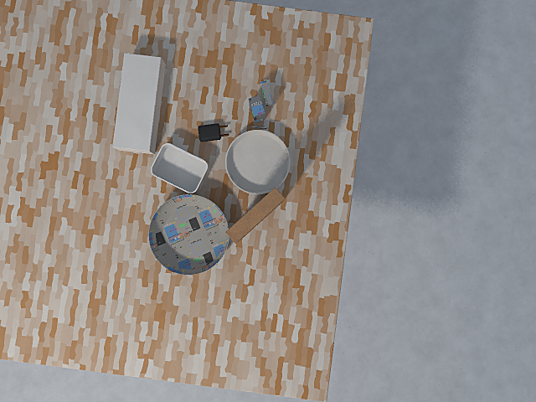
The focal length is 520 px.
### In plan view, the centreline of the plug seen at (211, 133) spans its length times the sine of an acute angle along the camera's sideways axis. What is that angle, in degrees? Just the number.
83

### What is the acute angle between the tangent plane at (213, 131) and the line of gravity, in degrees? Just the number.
89

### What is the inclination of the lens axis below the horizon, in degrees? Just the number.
88

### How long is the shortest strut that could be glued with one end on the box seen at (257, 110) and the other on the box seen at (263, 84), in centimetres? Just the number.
1.0

